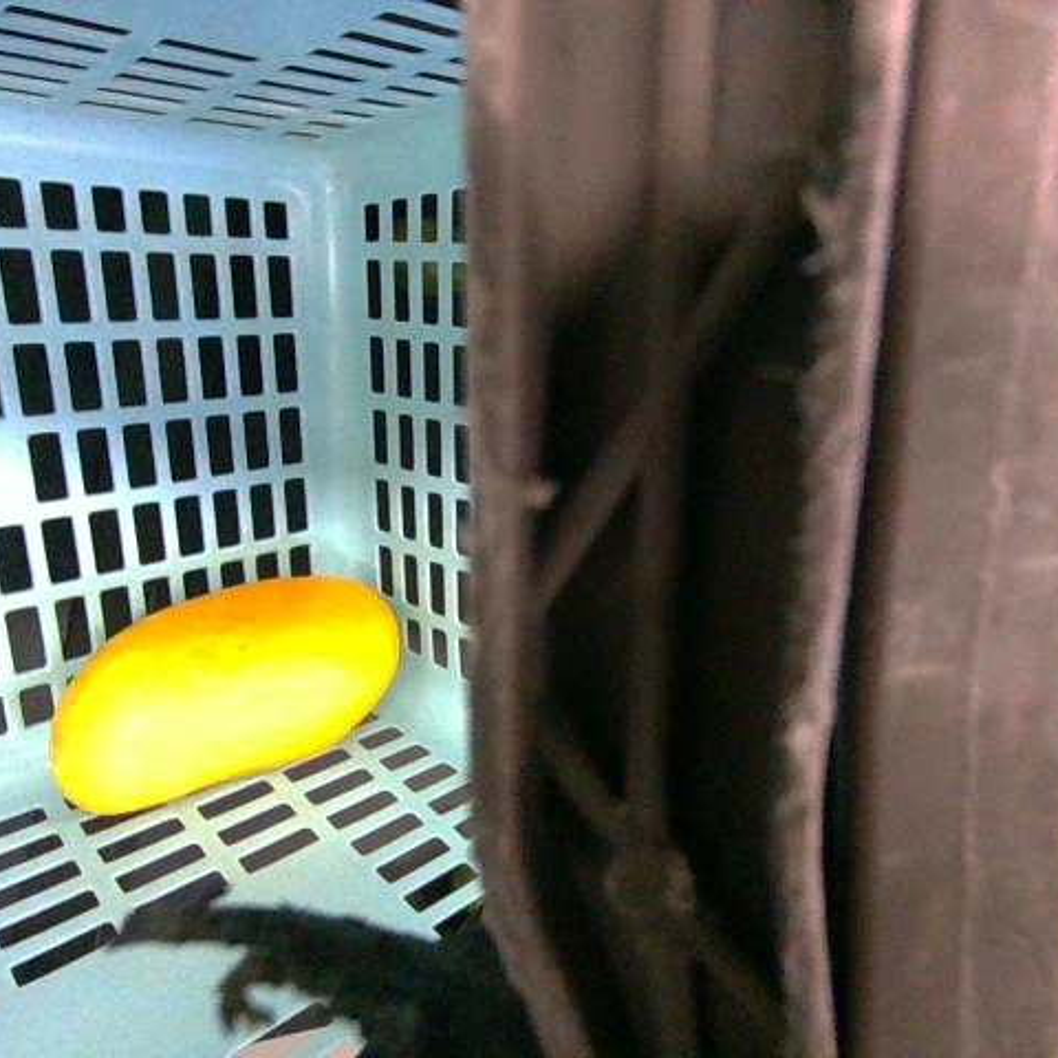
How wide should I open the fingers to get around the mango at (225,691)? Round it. Probably around 0.06 m.
